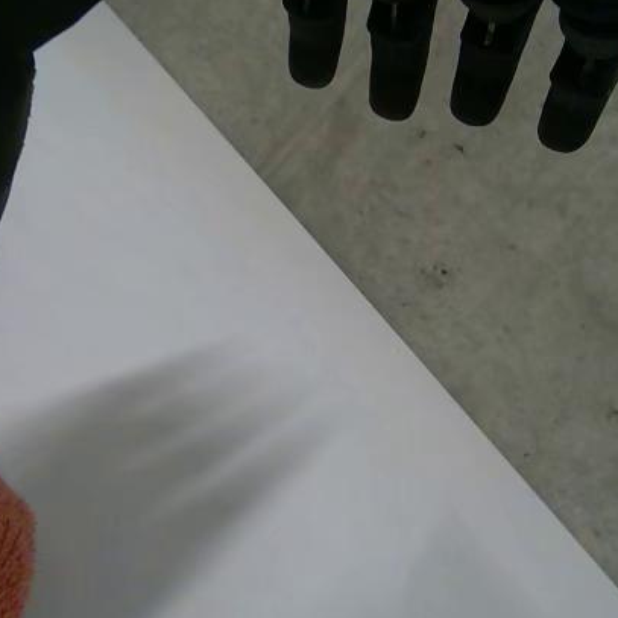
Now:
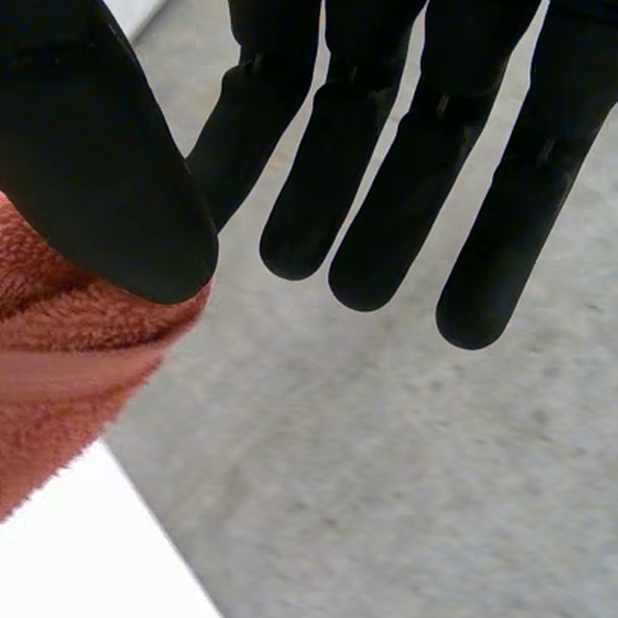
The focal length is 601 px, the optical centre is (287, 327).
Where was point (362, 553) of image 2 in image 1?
[496, 177]
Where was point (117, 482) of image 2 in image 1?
[208, 126]
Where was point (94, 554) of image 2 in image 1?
[200, 184]
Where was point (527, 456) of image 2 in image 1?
out of view
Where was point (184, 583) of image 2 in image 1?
[293, 227]
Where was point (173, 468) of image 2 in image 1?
[269, 111]
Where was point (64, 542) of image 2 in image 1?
[167, 167]
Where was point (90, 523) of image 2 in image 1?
[188, 157]
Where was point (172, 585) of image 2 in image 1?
[282, 225]
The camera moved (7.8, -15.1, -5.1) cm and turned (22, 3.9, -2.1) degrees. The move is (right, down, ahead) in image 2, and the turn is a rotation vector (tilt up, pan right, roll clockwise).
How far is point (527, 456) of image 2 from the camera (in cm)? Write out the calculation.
In image 1: out of view, so can't triangulate
Depth by eye ≈ 58.2 cm
